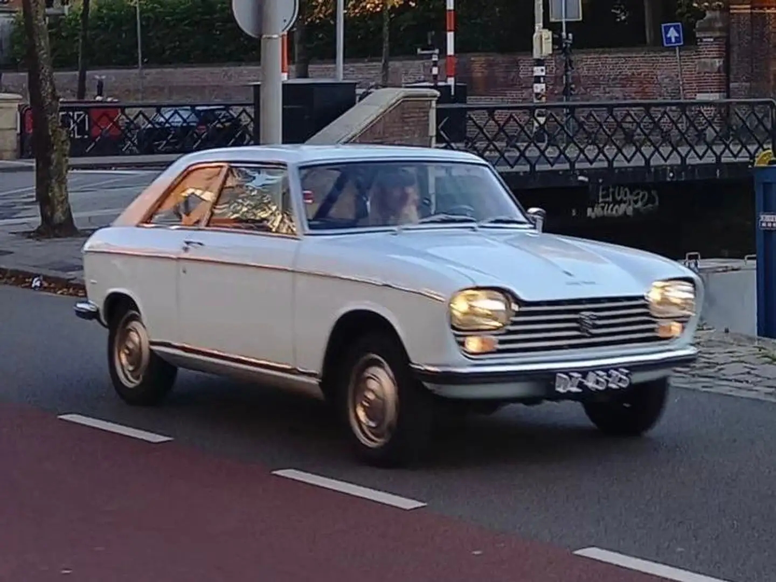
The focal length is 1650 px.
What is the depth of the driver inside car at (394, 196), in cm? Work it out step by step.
Edge pixels: (397, 168), (397, 225)
Actual size ≈ 31.0 cm
Size in pixels = 225 - 168 = 57 px
Distance = focal length × actual size / size in pixels = 1650 × 31.0 / 57 = 897.4 cm
